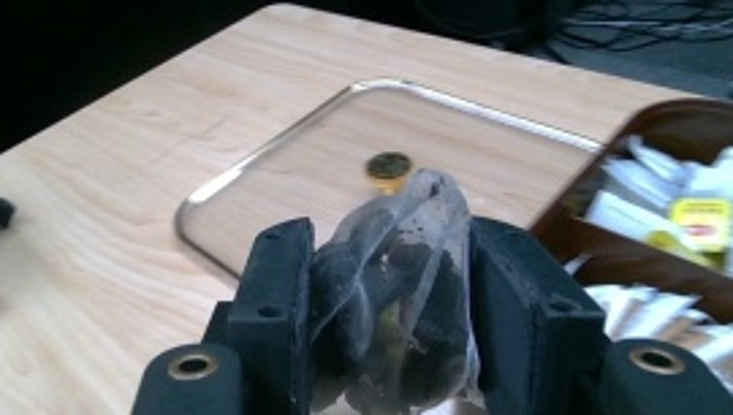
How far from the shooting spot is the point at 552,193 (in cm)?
41.0

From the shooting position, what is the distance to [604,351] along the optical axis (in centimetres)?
7.2

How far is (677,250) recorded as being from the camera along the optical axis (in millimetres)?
302

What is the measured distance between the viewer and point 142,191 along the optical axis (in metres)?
0.47

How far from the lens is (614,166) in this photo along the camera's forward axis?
1.129ft

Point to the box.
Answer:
[715,123]

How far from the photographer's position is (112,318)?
0.37m

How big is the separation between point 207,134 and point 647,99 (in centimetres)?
36.8

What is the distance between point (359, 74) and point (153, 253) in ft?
0.88

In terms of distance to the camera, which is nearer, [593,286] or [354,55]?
[593,286]

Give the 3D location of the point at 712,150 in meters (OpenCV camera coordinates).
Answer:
(0.208, -0.034, 0.366)

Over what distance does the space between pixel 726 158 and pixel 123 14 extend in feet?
4.11

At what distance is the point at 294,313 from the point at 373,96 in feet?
1.57

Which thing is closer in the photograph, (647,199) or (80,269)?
(647,199)

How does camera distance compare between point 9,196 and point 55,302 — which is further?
point 9,196

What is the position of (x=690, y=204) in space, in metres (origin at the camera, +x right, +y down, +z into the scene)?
(0.174, -0.001, 0.324)

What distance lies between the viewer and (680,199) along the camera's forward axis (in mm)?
331

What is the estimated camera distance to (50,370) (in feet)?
1.12
